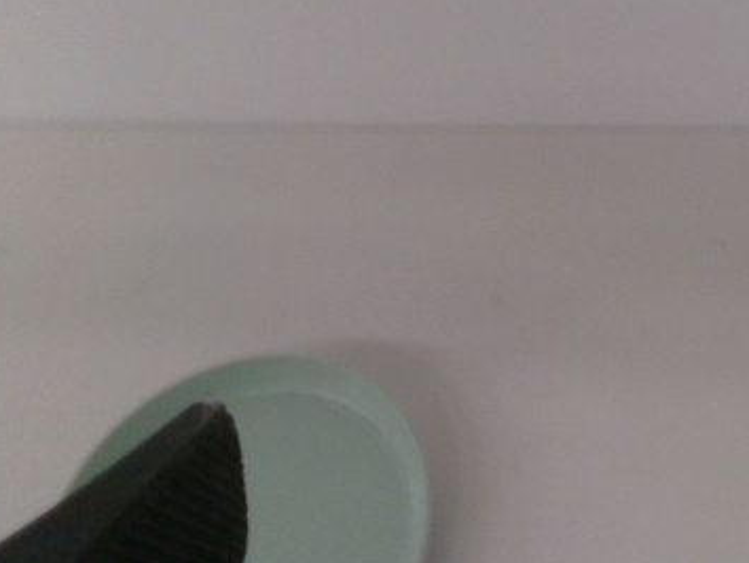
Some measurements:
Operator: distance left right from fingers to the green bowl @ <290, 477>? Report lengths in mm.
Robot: Left by 106 millimeters.
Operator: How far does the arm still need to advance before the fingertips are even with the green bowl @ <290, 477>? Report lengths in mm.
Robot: 319 millimeters.
